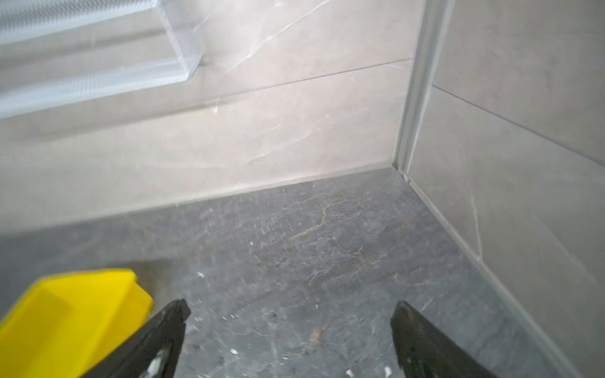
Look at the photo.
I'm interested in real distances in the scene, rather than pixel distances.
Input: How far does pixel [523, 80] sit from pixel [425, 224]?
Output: Approximately 0.241 m
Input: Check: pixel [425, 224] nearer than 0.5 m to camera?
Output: Yes
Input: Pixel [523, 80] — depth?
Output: Approximately 0.285 m
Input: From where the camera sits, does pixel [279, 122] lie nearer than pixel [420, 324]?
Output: No
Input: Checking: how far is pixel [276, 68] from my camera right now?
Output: Approximately 0.423 m
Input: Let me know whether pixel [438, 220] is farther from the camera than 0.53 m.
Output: No
